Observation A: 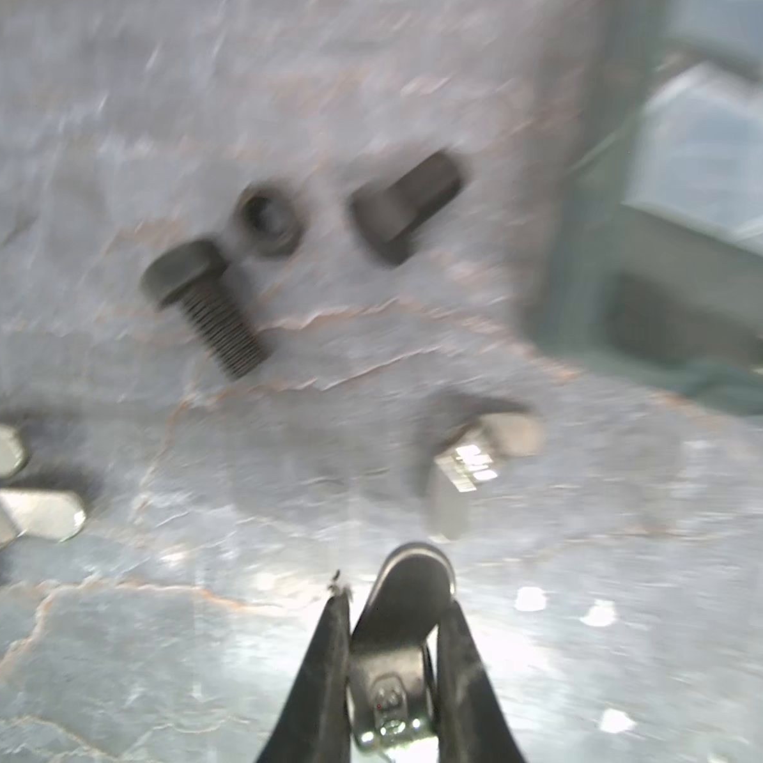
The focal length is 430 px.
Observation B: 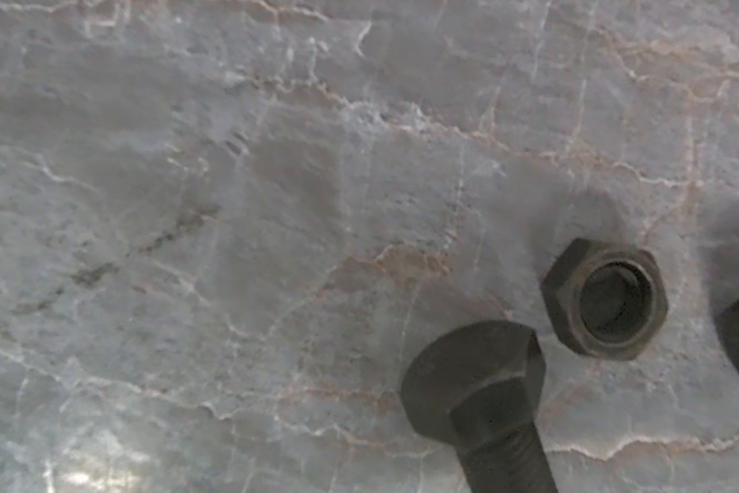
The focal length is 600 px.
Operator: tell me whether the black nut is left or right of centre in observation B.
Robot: Right.
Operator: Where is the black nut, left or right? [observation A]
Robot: Left.
